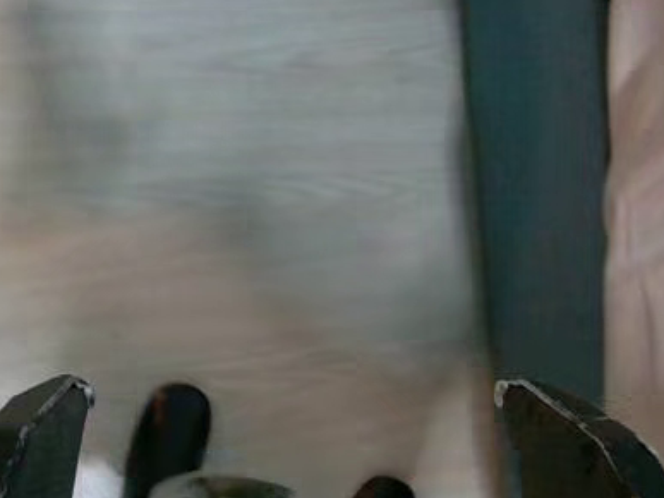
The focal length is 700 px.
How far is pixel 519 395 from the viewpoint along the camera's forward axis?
0.112m

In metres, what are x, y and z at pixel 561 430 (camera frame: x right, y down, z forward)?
(0.031, 0.024, 0.096)

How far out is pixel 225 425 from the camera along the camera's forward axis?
0.662 m

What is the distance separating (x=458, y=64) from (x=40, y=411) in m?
0.747

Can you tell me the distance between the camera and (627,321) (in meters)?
0.536

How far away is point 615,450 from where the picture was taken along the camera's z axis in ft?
0.280

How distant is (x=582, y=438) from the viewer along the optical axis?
90 millimetres

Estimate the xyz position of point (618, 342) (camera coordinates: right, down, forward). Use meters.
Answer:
(0.213, 0.071, 0.544)

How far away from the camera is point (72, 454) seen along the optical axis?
0.331ft

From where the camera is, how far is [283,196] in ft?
2.329

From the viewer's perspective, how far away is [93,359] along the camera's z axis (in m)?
0.616

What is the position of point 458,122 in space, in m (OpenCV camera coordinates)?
(0.133, -0.133, 0.780)

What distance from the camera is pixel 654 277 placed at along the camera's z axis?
0.510 m

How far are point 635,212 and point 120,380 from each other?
0.444 meters
